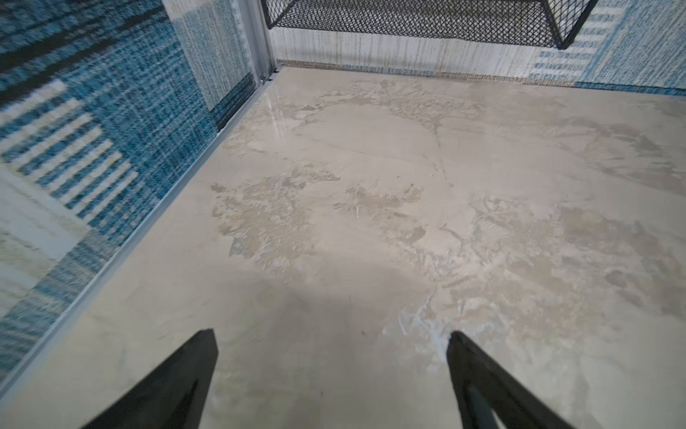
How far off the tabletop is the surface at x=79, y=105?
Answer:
7.6 centimeters
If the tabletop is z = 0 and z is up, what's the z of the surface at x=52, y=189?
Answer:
3.8 centimeters
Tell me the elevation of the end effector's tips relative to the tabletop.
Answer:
7.2 centimeters
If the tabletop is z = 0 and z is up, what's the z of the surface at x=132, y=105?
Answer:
5.2 centimeters
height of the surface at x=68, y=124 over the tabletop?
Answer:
6.9 centimeters
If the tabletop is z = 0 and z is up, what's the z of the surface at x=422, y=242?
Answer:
0.0 centimeters
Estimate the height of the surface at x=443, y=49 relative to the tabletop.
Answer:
2.3 centimeters
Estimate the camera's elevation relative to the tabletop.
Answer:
17.7 centimeters
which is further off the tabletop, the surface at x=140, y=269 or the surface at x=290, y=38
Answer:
the surface at x=290, y=38
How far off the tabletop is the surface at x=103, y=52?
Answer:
9.9 centimeters
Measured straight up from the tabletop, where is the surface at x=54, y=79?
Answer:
9.8 centimeters
